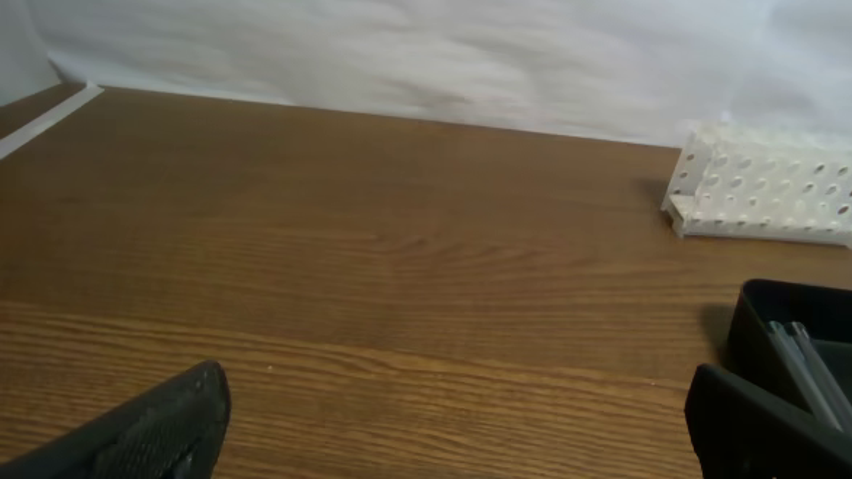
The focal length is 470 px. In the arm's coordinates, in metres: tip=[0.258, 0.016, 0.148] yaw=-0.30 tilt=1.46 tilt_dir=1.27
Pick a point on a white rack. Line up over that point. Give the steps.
White rack: pixel (769, 186)
Where the gripper would land: below the image
Offset right in the image ≈ 0.286 m
Offset up in the image ≈ 0.322 m
Image right, in the arm's axes = (cos(yaw), sin(yaw)) = (cos(-0.30), sin(-0.30)) = (0.955, -0.296)
Image up, in the arm's axes = (-sin(yaw), cos(yaw)) = (0.296, 0.955)
Move = offset right * image right + offset up * image up = 0.286 * (0.955, -0.296) + 0.322 * (0.296, 0.955) = (0.368, 0.223) m
Goal = tip + move = (0.258, 0.016) + (0.368, 0.223) = (0.626, 0.239) m
Length of the move = sqrt(0.368^2 + 0.223^2) = 0.430 m
Already lined up (within 0.02 m)? 0.430 >= 0.02, so no
